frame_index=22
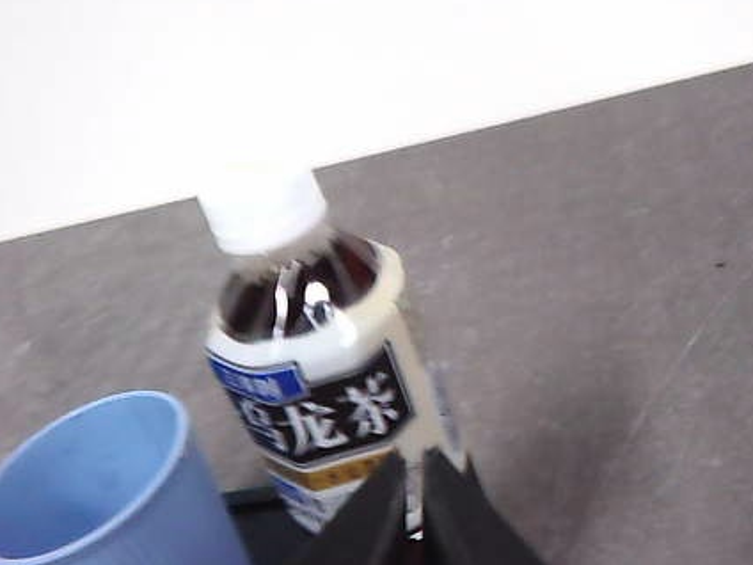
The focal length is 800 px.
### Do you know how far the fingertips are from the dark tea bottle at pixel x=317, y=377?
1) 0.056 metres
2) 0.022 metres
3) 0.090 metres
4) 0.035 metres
3) 0.090 metres

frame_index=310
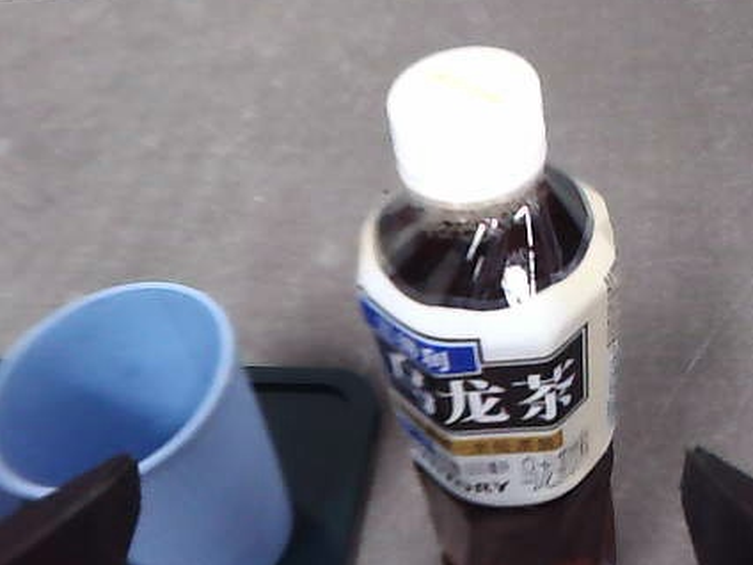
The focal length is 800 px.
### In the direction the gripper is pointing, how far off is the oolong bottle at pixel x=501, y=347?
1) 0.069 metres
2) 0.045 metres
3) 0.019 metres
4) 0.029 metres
2) 0.045 metres

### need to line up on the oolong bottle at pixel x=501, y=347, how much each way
Right: 0.018 metres; up: 0.001 metres

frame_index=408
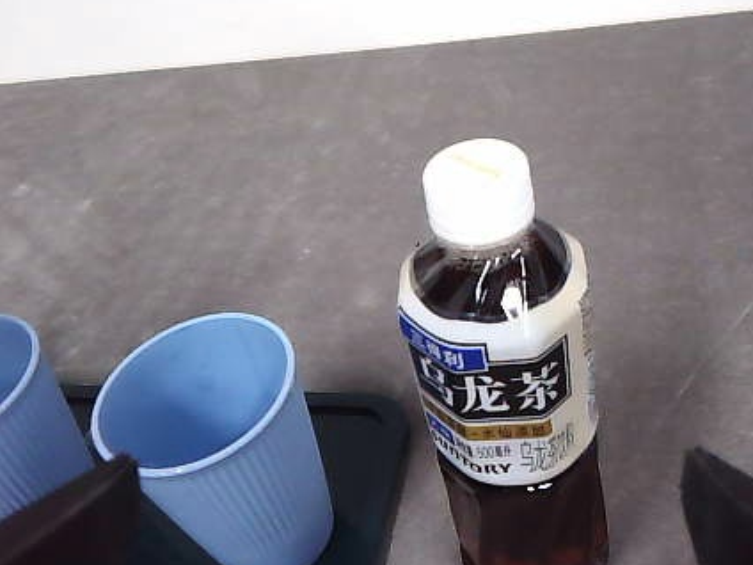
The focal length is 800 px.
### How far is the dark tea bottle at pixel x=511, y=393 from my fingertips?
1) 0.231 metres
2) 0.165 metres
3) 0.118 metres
3) 0.118 metres

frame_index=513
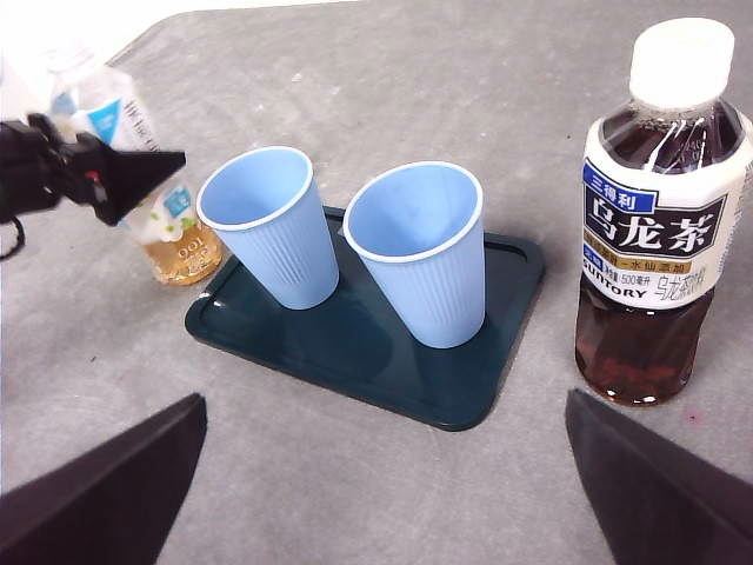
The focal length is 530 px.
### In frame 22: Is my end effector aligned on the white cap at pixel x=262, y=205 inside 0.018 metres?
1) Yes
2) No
2) No

